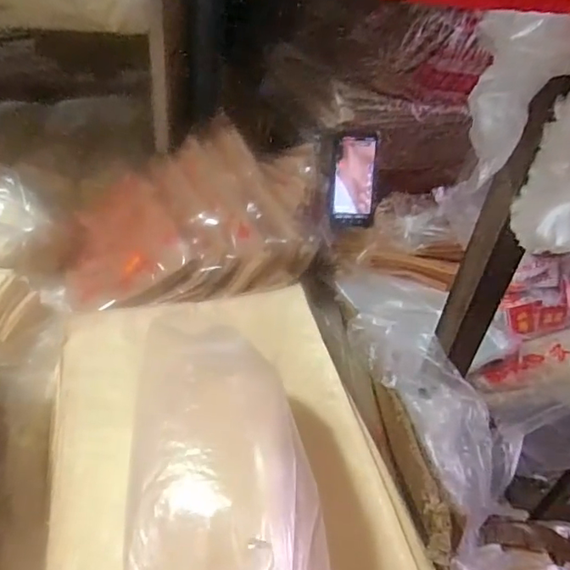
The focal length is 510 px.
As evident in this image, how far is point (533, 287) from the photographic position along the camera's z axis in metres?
0.77

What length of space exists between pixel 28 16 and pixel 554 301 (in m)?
0.86

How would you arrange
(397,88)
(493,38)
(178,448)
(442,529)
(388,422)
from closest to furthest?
(493,38)
(178,448)
(442,529)
(388,422)
(397,88)

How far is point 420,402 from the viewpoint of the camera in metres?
0.59

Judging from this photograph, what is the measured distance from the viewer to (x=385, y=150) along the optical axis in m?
0.93

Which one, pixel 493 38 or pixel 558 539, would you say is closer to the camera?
pixel 493 38

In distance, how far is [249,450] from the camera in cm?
40.1

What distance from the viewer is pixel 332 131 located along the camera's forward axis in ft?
2.96

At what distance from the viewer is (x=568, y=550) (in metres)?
0.95

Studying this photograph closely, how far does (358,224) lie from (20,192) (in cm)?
56.3

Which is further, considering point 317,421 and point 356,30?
point 356,30

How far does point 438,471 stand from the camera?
0.53 metres

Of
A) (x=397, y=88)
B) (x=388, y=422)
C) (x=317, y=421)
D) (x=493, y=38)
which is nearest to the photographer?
(x=493, y=38)

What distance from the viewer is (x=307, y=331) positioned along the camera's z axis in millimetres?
682

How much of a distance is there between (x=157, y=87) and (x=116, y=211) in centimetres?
21.4

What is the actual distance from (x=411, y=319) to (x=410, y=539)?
0.25 metres

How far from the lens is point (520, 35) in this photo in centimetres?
33.9

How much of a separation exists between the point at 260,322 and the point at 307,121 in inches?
17.07

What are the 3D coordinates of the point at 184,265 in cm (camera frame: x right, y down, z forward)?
(-15.0, -2.7, 75.5)

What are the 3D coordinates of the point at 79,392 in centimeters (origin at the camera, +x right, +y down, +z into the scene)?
(-24.3, 12.7, 58.2)

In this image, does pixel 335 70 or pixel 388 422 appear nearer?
pixel 388 422

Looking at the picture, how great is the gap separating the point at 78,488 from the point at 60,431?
0.282 ft

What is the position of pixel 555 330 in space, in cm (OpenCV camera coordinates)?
(38.2, 6.8, 76.0)
